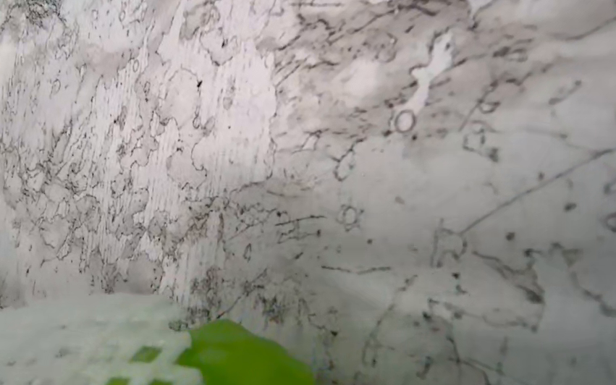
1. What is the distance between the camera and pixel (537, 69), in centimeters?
12.1 cm
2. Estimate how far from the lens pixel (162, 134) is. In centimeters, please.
20.8 cm
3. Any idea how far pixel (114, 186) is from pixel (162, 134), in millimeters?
47 mm
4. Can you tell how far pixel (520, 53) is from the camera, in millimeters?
124 mm
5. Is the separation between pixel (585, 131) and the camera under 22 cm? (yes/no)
yes
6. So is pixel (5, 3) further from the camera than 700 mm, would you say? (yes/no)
no
